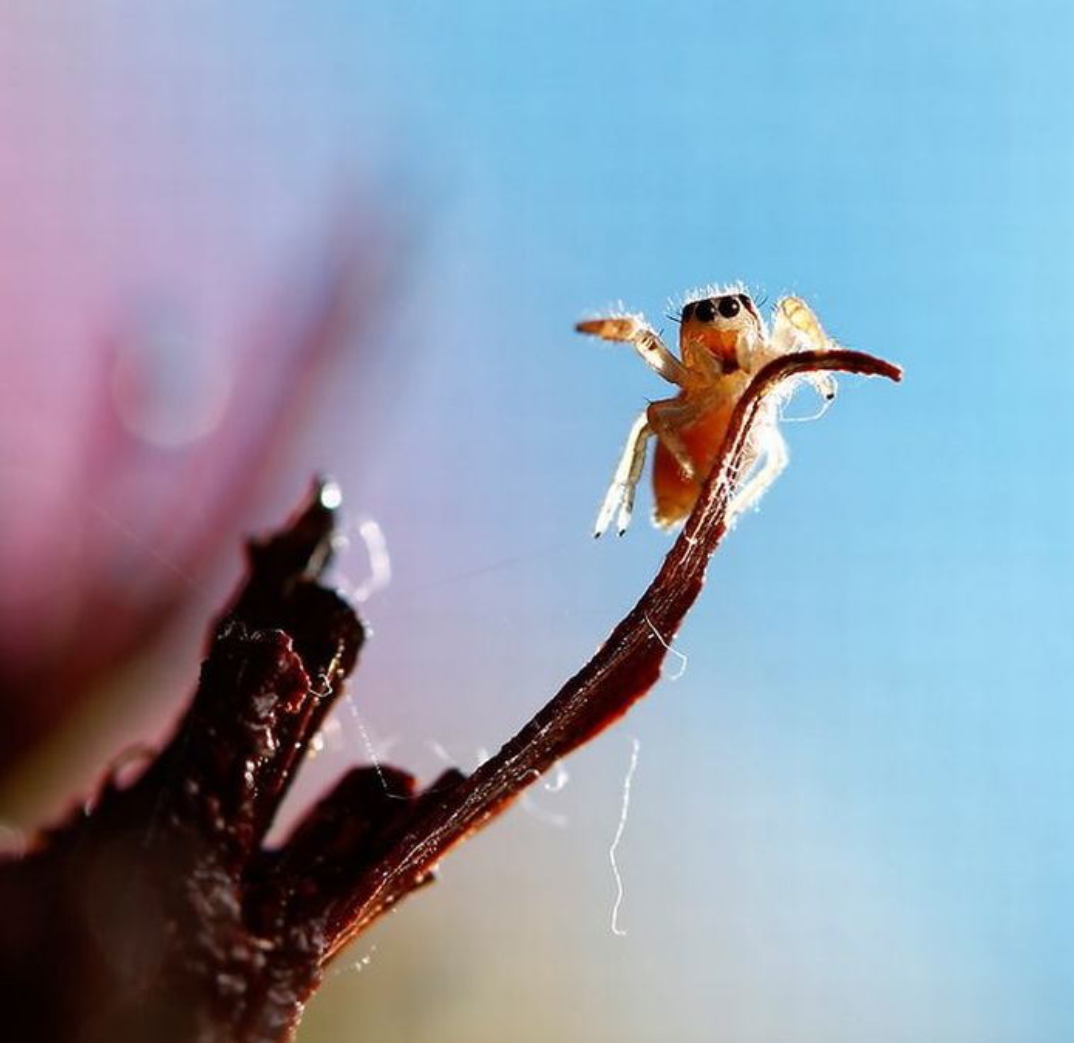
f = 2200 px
(1) What's the z-distance of the spider at (705, 400) from the camera?
Solution: 2.0 in
(2) What's the distance to the dark brown stem at (595, 680) from the camera position?
Solution: 1.6 in
